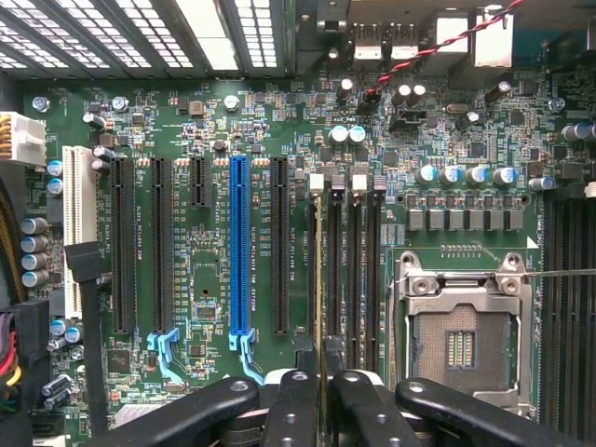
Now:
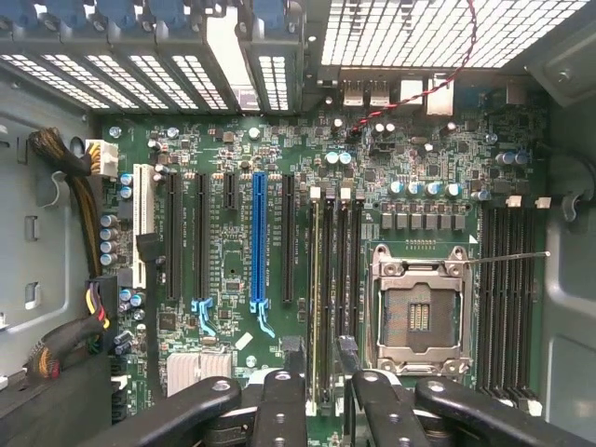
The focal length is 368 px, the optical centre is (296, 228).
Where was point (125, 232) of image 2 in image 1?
[58, 241]
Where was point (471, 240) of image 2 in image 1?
[530, 244]
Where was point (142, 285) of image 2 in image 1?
[78, 314]
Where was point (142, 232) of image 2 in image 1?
[76, 241]
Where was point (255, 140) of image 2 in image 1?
[233, 111]
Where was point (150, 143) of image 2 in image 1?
[86, 118]
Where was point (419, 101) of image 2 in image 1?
[463, 45]
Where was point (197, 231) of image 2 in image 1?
[155, 238]
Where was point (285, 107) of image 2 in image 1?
[272, 63]
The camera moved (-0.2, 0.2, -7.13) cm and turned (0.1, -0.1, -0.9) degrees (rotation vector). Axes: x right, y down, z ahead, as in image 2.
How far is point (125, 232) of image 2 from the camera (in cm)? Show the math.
Match in image 1: (58, 241)
Lens distortion: small
Without the rotation = (58, 241) rotated by (-0.1, 0.1, 0.9) degrees = (59, 238)
Disparity in x = 59 - 125 = -66 px
Pixels from centre = 59 - 296 = -237 px
Depth = (focal length × move right - pixels from centre × move ahead) / disparity = (368 × (-0.2) - (-237) × (-7.13)) / (-66) = (-73.6 - 1689.81) / (-66) = -1763.41 / (-66) = 26.7 cm
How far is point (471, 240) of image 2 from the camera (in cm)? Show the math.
Match in image 1: (530, 244)
Lens distortion: small
Without the rotation = (530, 244) rotated by (-0.1, 0.1, 0.9) degrees = (531, 248)
Disparity in x = 531 - 471 = 60 px
Pixels from centre = 531 - 296 = 235 px
Depth = (focal length × move right - pixels from centre × move ahead) / disparity = (368 × (-0.2) - 235 × (-7.13)) / 60 = (-73.6 - (-1675.55)) / 60 = 1601.95 / 60 = 26.7 cm
